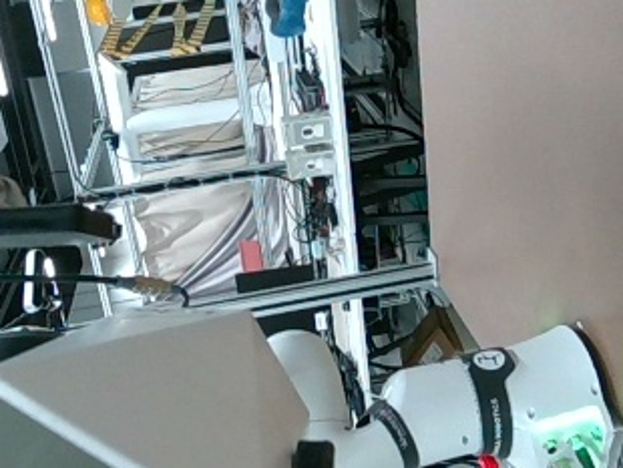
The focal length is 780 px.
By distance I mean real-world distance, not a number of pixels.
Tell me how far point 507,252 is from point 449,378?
290mm

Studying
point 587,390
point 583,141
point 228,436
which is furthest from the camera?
point 587,390

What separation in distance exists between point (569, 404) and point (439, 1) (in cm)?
74.5

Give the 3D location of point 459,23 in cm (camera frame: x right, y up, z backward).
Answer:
(24.2, 34.5, -124.9)

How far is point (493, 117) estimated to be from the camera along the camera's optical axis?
3.803 ft

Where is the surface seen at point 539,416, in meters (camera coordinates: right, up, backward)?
(0.276, -0.221, -0.940)

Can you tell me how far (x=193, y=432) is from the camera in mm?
146

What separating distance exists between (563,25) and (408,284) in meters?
0.922

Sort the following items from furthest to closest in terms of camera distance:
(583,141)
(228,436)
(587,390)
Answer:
(587,390) > (583,141) > (228,436)

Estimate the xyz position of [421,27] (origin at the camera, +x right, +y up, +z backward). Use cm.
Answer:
(21.2, 40.0, -147.8)

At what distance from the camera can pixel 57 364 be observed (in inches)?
6.14

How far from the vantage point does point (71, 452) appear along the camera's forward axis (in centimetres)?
16.9

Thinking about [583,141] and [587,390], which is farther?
[587,390]

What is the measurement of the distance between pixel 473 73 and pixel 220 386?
113.2 cm

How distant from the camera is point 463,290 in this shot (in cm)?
150.2

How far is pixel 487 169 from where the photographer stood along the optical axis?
1236 mm

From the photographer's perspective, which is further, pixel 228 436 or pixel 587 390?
pixel 587 390

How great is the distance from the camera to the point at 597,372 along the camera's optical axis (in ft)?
3.070

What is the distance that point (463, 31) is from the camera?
4.041 feet

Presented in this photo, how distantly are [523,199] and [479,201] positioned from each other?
0.210 meters

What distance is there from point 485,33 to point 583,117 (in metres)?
0.330

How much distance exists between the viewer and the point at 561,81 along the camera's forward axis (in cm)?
90.1
